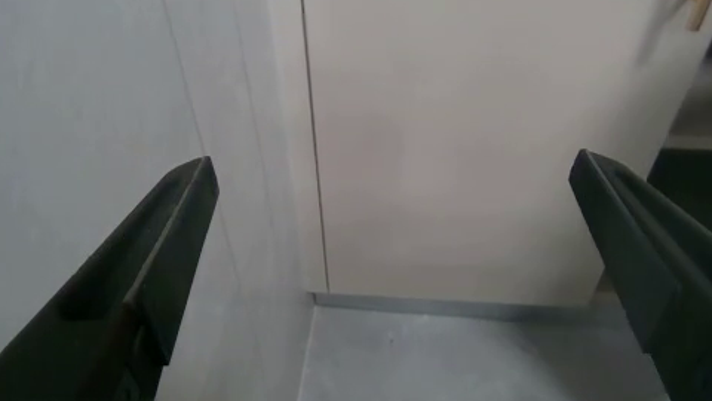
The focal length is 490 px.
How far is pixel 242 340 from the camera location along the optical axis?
440 mm

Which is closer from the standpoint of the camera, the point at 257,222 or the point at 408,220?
the point at 257,222

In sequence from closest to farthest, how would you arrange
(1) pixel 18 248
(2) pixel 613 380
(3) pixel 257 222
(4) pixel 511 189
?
(1) pixel 18 248, (3) pixel 257 222, (4) pixel 511 189, (2) pixel 613 380

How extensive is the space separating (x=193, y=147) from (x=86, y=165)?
0.108m

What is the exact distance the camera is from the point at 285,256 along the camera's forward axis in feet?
1.984

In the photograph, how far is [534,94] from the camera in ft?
1.705

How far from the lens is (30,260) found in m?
0.179

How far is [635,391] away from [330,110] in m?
0.664

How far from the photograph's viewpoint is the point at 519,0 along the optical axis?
18.09 inches

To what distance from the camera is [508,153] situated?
0.571 metres

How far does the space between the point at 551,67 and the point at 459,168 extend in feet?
0.514

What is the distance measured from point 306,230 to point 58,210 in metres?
0.492

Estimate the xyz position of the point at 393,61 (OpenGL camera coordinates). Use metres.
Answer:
(0.040, 0.148, -0.510)

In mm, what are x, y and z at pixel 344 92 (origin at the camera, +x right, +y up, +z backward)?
(-13, 121, -538)

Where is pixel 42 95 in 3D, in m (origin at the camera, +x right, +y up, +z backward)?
(-0.118, 0.039, -0.179)

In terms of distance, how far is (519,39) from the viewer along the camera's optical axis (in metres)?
0.484

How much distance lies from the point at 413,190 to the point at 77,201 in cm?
45.7

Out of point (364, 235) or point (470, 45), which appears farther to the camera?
point (364, 235)

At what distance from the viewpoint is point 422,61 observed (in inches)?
19.97

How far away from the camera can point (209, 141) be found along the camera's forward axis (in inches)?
13.28

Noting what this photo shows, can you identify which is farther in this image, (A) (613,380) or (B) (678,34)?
(A) (613,380)

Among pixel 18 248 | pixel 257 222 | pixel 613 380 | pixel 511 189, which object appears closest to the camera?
pixel 18 248

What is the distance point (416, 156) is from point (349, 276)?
0.802 feet
